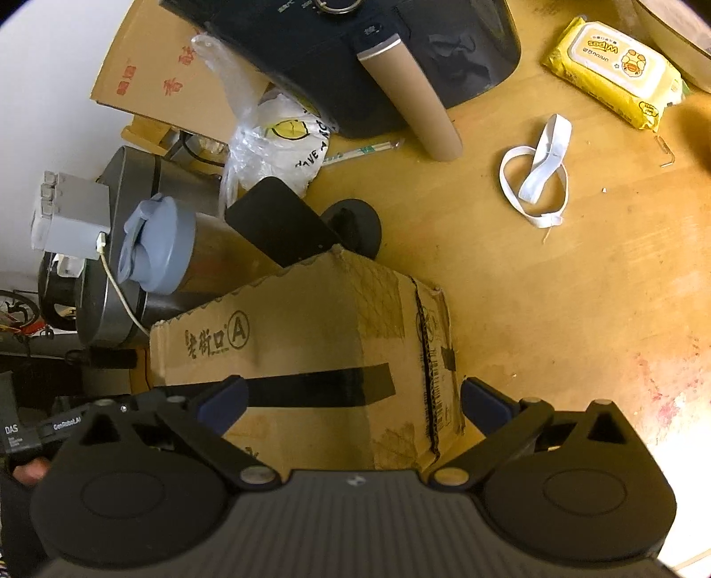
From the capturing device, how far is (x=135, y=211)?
0.238 meters

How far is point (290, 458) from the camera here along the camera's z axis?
0.505 feet

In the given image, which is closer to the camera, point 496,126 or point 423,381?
point 423,381

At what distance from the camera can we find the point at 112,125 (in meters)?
0.592

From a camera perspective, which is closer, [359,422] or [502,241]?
[359,422]

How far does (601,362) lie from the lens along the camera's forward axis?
0.203 m

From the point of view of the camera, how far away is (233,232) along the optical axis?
0.997 feet

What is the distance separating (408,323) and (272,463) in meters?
0.113

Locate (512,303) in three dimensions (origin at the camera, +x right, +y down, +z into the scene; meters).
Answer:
(0.131, 0.003, 0.250)

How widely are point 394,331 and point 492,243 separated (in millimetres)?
147

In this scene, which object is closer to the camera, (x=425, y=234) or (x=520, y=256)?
(x=520, y=256)

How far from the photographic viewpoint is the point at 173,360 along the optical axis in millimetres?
232

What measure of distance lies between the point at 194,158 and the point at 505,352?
0.564 meters

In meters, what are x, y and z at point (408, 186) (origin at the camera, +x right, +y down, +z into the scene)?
(0.055, -0.113, 0.313)

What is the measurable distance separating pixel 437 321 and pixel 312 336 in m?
0.125

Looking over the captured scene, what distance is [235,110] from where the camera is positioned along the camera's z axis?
262 mm

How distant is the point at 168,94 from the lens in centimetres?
36.8

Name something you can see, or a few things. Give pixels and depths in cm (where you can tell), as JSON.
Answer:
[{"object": "plastic bag", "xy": [276, 134], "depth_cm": 31.7}, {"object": "yellow desk", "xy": [554, 311], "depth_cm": 23.0}, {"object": "cardboard box", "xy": [311, 355], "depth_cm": 15.3}, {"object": "wipes pack", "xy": [613, 74]}, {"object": "white strap", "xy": [532, 182], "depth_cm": 22.7}]
